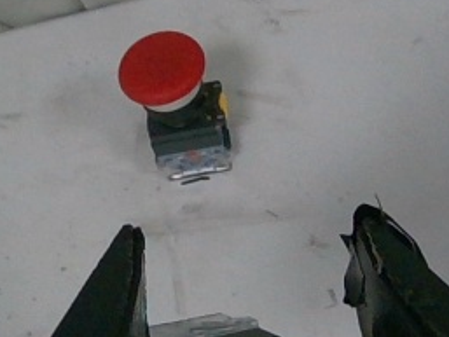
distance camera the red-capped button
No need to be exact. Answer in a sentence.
Its depth is about 30 centimeters.
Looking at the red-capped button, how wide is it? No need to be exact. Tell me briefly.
About 4 centimeters across.
